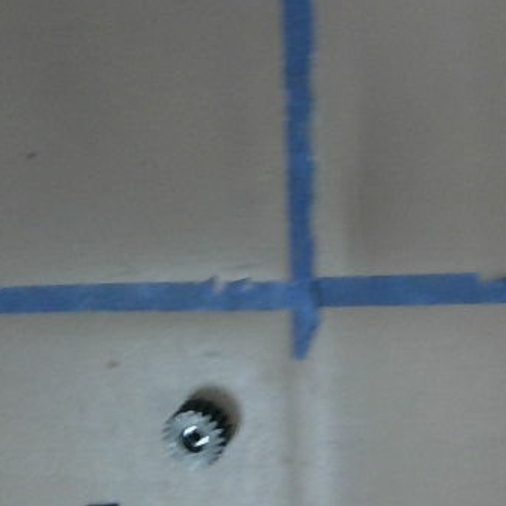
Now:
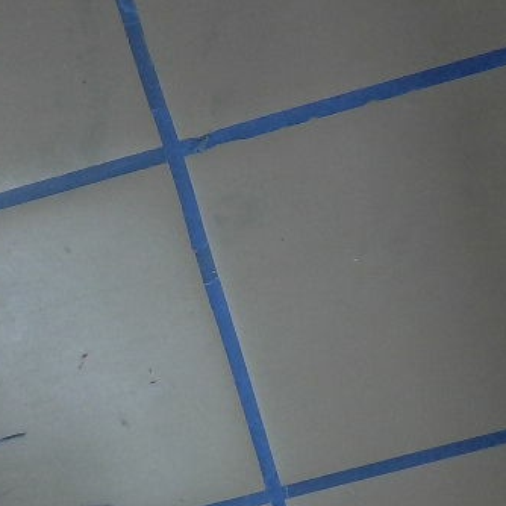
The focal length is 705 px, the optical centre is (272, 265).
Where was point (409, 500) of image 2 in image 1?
out of view
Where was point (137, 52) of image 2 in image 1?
out of view
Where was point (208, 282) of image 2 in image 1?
out of view
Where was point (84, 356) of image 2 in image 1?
out of view
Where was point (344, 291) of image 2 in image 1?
out of view
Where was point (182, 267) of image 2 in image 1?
out of view
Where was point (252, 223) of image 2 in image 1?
out of view
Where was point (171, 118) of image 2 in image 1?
out of view
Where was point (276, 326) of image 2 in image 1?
out of view
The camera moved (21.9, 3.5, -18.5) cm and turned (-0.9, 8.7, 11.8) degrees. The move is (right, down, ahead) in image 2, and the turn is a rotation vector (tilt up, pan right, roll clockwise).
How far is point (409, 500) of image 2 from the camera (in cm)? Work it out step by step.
Match in image 1: out of view, so can't triangulate
Depth ≈ 48.6 cm
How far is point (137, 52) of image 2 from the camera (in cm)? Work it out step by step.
Match in image 1: out of view, so can't triangulate
Depth ≈ 41.6 cm
